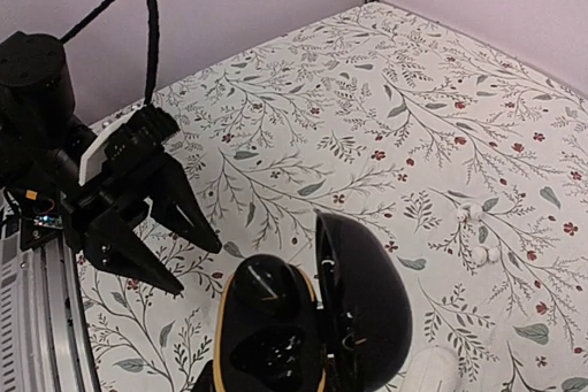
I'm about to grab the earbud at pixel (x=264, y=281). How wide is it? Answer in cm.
1.7 cm

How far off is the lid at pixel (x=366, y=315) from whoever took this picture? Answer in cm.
7.3 cm

